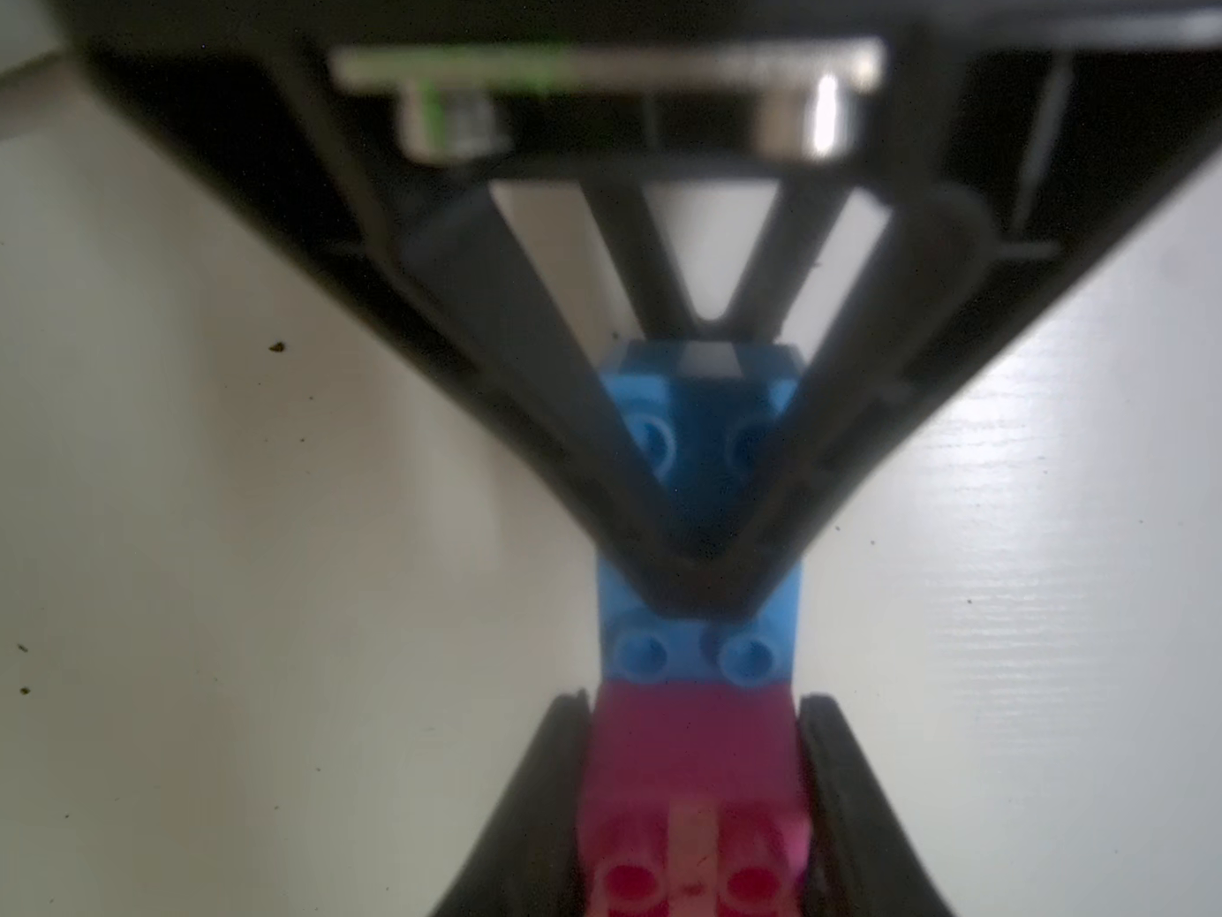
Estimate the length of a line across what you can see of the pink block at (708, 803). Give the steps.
Real size: about 2.8 cm
Opposite edges: (580, 803), (806, 803)
Apparent size = 806 - 580 = 226 px
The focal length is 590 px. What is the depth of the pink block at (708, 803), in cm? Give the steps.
Distance from the camera = focal length * real size / apparent size = 590 * 2.8 / 226 = 7.3 cm
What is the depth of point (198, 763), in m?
0.20
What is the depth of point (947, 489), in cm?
16.2
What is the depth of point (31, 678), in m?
0.20
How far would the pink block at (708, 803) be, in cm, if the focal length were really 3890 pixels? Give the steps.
Distance from the camera = focal length * real size / apparent size = 3890 * 2.8 / 226 = 48.2 cm
